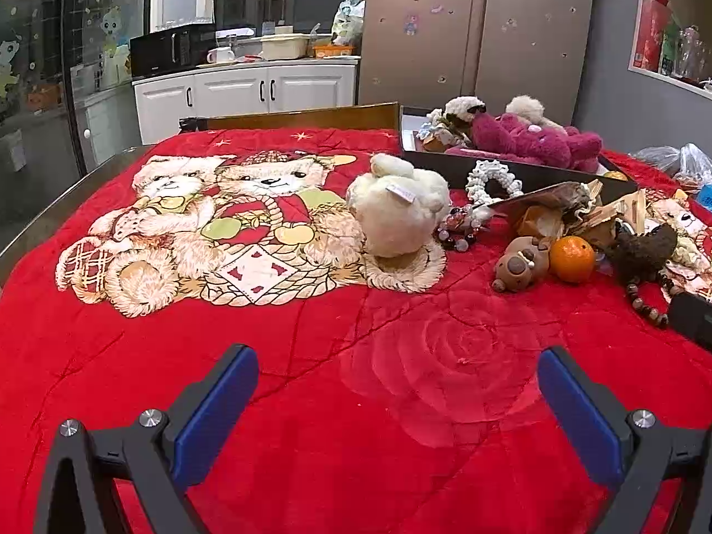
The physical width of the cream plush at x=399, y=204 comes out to 6.6 centimeters.
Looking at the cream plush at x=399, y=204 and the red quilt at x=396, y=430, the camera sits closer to the red quilt.
